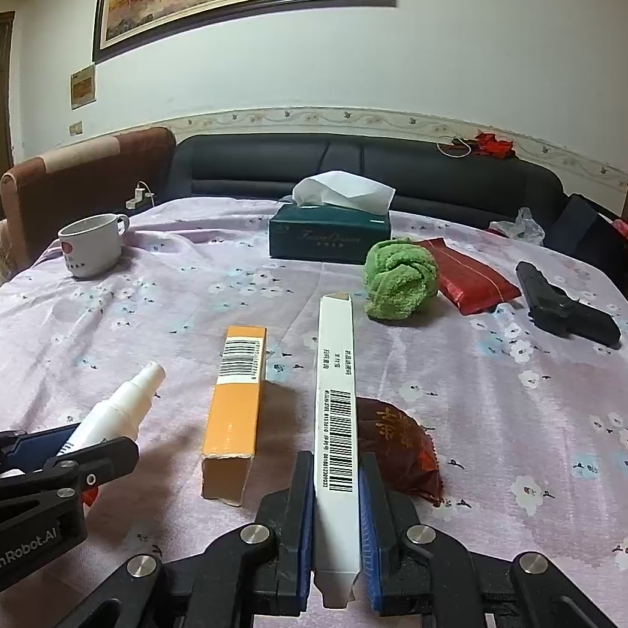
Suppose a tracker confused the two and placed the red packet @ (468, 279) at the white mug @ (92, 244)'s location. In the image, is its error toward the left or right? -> left
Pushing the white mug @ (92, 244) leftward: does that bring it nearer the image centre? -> no
